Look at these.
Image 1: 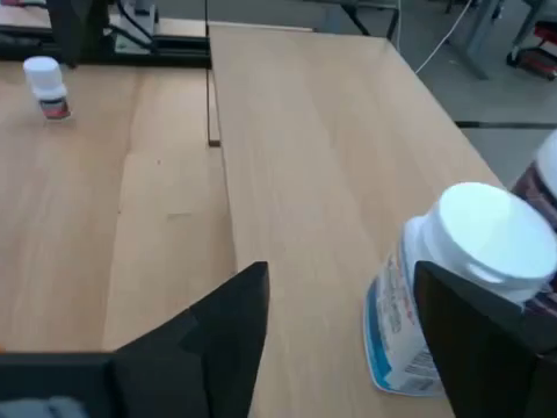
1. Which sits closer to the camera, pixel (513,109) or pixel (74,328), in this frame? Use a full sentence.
Between pixel (74,328) and pixel (513,109), the nearer to the camera turns out to be pixel (74,328).
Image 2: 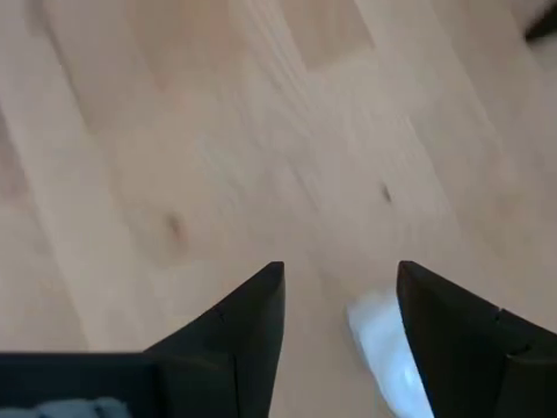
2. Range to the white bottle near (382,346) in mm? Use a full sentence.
The camera sees the white bottle near (382,346) at a depth of 217 millimetres.
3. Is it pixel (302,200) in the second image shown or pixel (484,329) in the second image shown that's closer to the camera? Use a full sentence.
Of pixel (484,329) in the second image shown and pixel (302,200) in the second image shown, the one nearer the lens is pixel (484,329) in the second image shown.
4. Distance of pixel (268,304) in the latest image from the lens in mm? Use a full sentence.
The camera sees pixel (268,304) in the latest image at a depth of 78 millimetres.
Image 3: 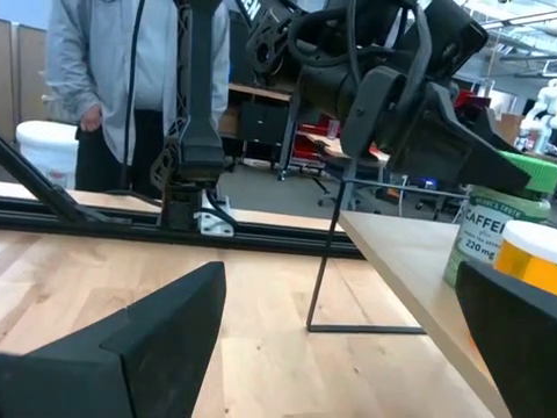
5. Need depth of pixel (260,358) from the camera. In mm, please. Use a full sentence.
The estimated depth of pixel (260,358) from the camera is 368 millimetres.
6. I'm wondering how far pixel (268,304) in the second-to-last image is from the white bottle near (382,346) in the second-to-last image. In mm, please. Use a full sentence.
The 3D distance between the white bottle near (382,346) in the second-to-last image and pixel (268,304) in the second-to-last image comes to 165 millimetres.
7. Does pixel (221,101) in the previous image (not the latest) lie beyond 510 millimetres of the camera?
no
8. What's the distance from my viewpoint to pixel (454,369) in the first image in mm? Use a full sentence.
Pixel (454,369) in the first image is at a depth of 80 millimetres.
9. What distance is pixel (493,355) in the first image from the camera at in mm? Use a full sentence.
The estimated depth of pixel (493,355) in the first image from the camera is 65 millimetres.
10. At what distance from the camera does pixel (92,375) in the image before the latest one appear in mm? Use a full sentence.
The camera is separated from pixel (92,375) in the image before the latest one by 36 millimetres.
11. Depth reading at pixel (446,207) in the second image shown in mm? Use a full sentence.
The estimated depth of pixel (446,207) in the second image shown from the camera is 223 millimetres.
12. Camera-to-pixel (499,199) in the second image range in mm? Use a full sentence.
Pixel (499,199) in the second image has a depth from the camera of 222 millimetres.
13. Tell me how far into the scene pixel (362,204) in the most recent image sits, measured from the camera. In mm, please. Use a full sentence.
Looking through the camera, pixel (362,204) in the most recent image is about 3701 millimetres away.
